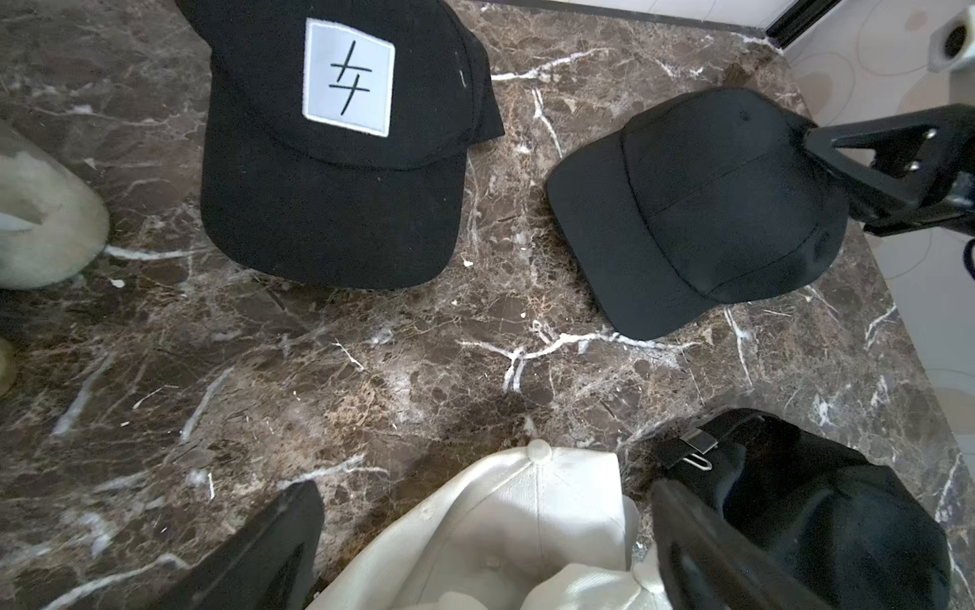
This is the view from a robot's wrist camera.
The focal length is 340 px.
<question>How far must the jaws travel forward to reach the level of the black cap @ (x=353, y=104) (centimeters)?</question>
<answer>Around 17.0 centimeters to go.</answer>
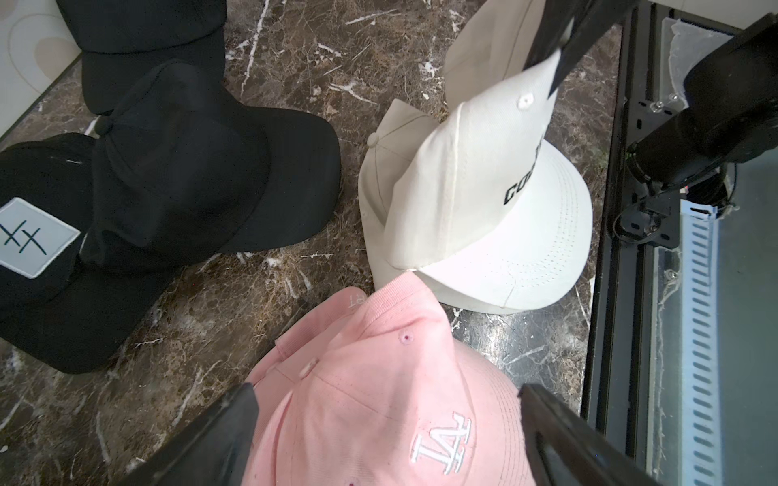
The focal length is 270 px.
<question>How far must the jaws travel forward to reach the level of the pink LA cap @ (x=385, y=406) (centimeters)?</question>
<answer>Around 2.8 centimeters to go.</answer>
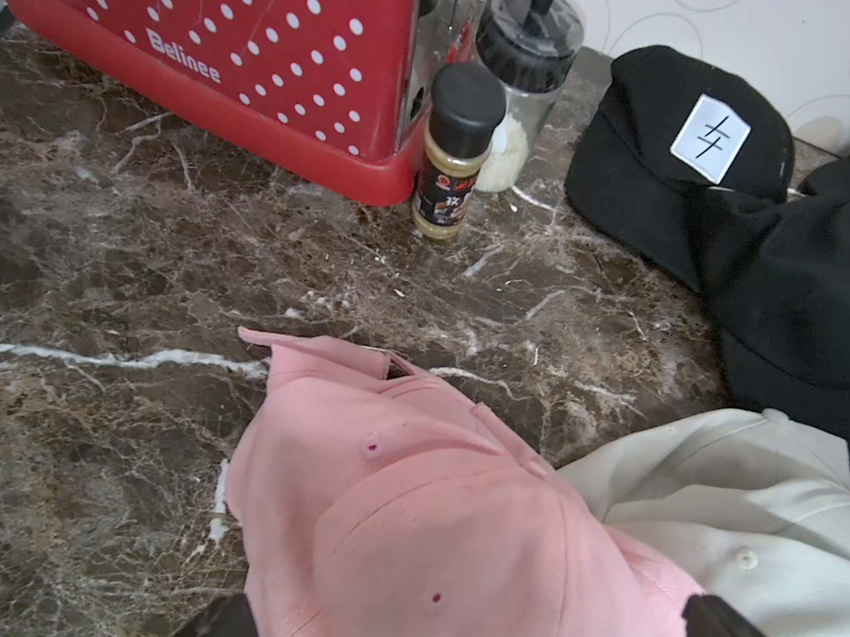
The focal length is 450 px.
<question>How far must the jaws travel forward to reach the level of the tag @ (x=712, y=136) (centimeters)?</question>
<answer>Around 33.3 centimeters to go.</answer>
